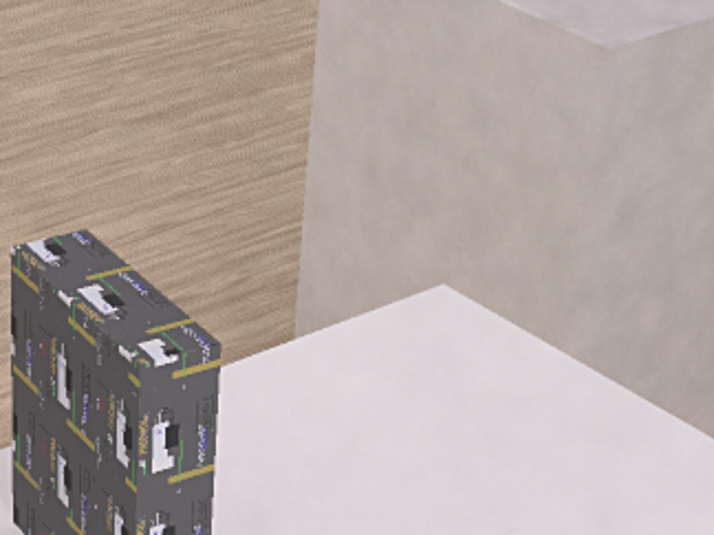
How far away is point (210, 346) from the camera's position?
4.104 ft

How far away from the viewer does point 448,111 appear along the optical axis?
228.4 centimetres

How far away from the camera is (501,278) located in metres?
2.291

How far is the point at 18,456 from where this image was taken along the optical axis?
1.410 m

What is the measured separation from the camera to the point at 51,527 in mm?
1389

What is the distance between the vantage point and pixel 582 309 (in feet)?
7.363
